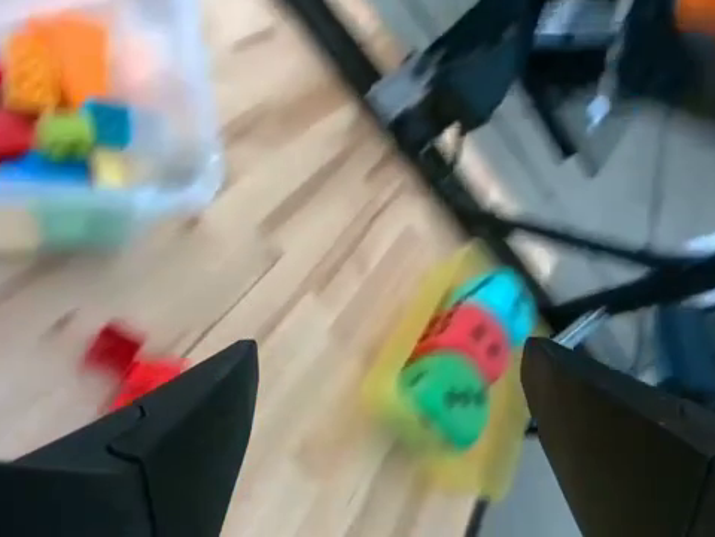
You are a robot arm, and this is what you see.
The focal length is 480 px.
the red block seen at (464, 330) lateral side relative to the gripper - Right.
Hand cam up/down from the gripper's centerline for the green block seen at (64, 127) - Up.
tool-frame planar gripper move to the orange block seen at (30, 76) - Left 26.5 cm and up 7.2 cm.
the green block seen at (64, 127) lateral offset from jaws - Left 21.6 cm.
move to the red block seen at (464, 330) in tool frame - Right 11.3 cm, down 18.7 cm and forward 38.5 cm.
